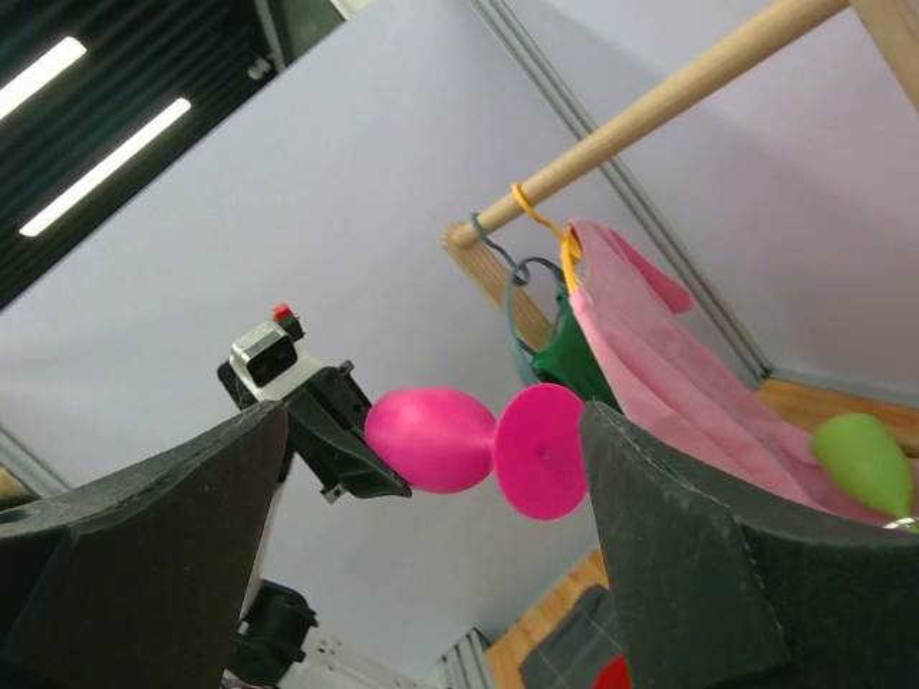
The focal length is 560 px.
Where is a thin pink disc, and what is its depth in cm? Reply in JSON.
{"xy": [537, 460], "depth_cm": 30.2}
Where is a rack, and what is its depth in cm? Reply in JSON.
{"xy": [895, 25], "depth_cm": 30.3}
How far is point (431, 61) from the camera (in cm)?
91.2
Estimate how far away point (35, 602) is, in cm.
6.1
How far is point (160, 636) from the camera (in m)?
0.086
